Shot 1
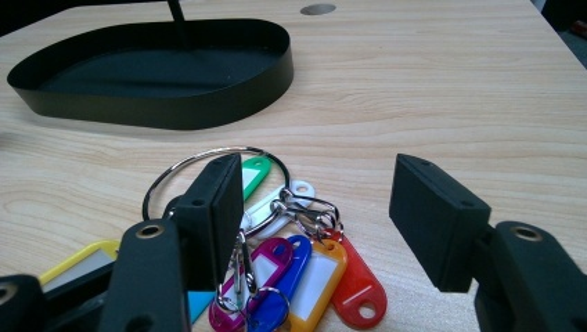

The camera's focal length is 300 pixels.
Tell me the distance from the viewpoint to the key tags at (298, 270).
approximately 0.129 m
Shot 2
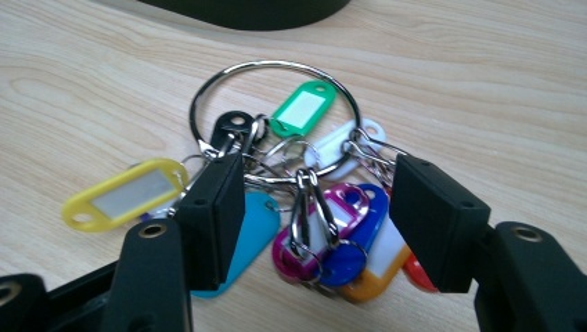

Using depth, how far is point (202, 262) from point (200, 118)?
approximately 0.104 m
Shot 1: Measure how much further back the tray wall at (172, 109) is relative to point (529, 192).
approximately 0.067 m
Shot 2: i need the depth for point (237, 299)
approximately 0.116 m
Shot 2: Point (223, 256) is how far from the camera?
approximately 0.073 m
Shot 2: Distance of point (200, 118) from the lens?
approximately 0.158 m
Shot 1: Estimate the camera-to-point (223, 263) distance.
approximately 0.081 m
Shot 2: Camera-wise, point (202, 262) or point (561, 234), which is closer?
point (202, 262)
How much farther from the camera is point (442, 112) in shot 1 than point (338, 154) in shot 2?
0.074 m
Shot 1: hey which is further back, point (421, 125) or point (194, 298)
point (421, 125)
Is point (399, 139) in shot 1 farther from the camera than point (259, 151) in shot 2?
yep
